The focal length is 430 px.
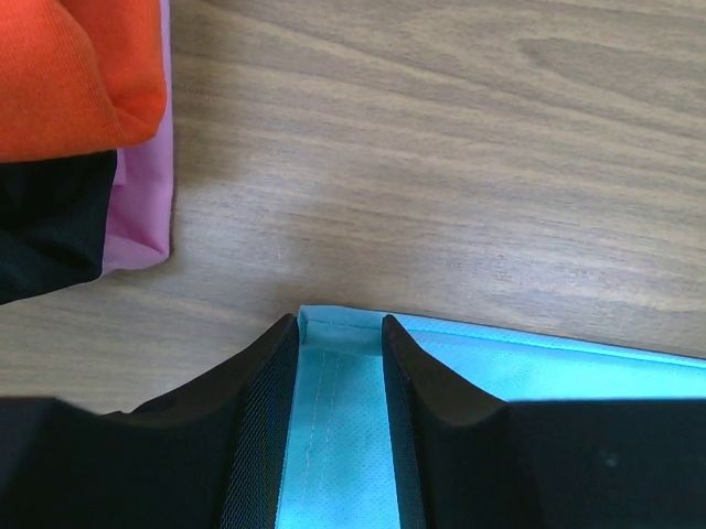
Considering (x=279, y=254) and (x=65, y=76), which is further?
(x=279, y=254)

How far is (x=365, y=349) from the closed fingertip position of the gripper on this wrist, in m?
0.015

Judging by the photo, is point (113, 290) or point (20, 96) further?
point (113, 290)

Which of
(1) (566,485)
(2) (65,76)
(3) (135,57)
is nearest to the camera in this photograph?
(1) (566,485)

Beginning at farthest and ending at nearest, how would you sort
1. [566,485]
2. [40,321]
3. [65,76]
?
[40,321], [65,76], [566,485]

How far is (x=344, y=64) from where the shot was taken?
0.155 metres

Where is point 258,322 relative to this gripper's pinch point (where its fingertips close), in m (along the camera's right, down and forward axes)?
(-0.030, 0.001, 0.010)

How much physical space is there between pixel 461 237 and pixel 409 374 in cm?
8.3

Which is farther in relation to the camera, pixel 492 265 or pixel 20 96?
pixel 492 265

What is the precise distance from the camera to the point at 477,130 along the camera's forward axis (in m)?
0.159

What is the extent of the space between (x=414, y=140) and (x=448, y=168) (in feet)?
0.053

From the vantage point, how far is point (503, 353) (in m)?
0.162

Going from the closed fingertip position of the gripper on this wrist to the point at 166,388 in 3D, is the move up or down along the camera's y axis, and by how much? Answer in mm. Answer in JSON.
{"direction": "down", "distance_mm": 25}

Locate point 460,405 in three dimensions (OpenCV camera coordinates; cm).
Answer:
(1.8, 2.3, 7.4)

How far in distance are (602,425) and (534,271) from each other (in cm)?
14.2

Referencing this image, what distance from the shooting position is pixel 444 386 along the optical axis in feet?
0.278

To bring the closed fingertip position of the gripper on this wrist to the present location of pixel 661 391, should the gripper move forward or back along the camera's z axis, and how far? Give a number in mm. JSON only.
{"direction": "forward", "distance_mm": 19}

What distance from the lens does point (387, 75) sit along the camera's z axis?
6.14 inches

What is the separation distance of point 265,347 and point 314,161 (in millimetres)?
76

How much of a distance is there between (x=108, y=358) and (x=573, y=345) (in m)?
0.174

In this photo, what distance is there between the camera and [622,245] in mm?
165

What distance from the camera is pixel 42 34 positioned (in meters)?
0.076

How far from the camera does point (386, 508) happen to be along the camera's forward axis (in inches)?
6.43

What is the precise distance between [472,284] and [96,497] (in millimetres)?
141

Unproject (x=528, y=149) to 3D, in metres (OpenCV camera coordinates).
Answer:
(0.065, -0.045, 0.161)

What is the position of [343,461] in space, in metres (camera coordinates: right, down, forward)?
(-0.005, 0.072, 0.161)

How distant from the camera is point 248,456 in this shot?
0.265 feet
